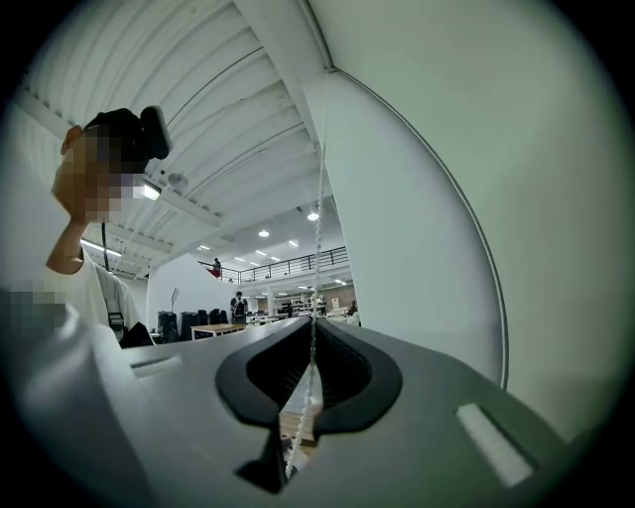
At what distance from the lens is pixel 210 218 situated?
1939 millimetres

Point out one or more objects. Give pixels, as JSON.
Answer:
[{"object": "chain", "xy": [318, 229]}]

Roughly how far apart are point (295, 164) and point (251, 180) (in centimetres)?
55.4

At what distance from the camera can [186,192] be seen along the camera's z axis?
58.31 inches

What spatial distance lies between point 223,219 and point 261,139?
137.4cm

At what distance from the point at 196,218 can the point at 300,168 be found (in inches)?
65.62

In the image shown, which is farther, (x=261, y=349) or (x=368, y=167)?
(x=368, y=167)

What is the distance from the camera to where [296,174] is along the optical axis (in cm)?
161.5

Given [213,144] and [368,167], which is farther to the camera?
[213,144]

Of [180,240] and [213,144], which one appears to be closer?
[213,144]

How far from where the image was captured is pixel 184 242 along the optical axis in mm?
2265

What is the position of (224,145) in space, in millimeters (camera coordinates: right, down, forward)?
(-882, -980, 1112)

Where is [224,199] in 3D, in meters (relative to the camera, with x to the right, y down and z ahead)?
(-1.263, -0.662, 1.785)

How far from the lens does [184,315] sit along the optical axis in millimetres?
3077

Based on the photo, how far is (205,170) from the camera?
129.5 centimetres

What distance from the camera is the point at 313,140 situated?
1.020 metres

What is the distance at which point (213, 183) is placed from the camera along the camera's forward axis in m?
1.488

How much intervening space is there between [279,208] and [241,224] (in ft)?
2.178
